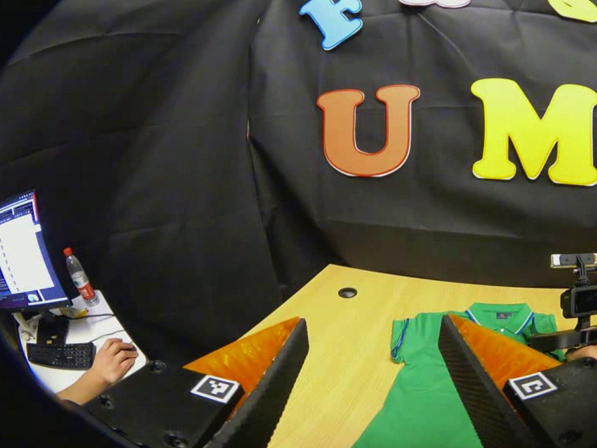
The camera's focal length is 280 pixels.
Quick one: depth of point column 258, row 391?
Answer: 8.2 centimetres
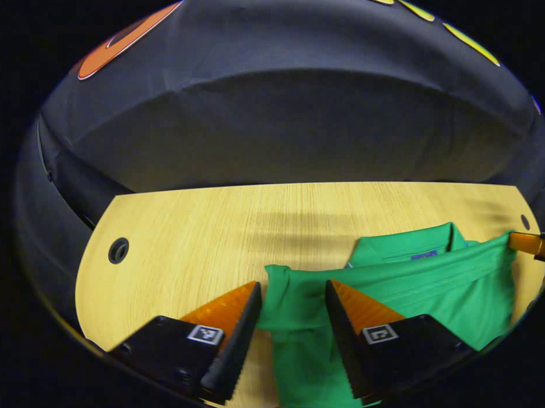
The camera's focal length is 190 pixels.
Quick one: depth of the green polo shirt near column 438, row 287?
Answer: 11.6 centimetres
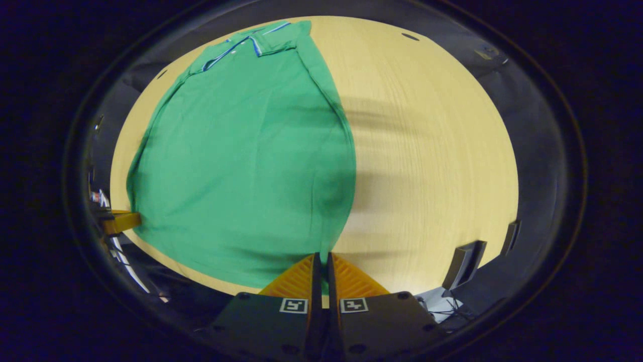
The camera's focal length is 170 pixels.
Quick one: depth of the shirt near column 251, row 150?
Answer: 14.0 centimetres
